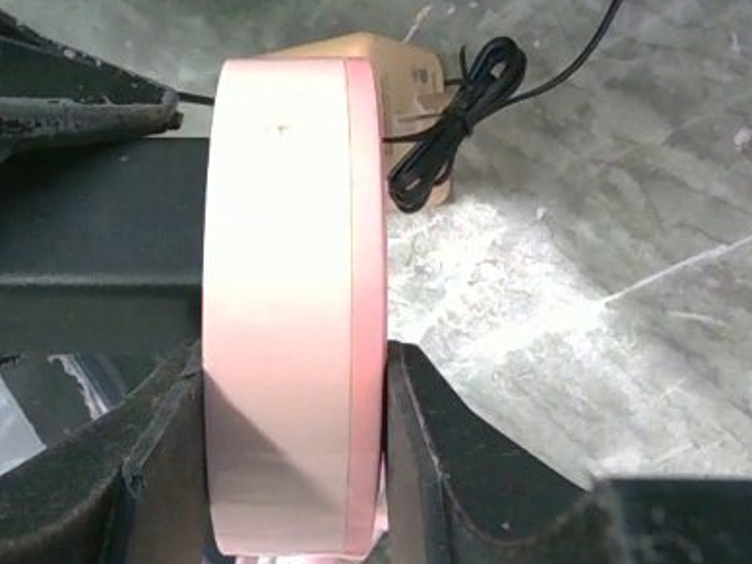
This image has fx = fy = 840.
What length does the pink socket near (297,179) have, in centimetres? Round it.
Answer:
9 cm.
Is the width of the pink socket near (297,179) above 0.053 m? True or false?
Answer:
False.
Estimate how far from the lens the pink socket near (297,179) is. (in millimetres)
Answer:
133 mm.
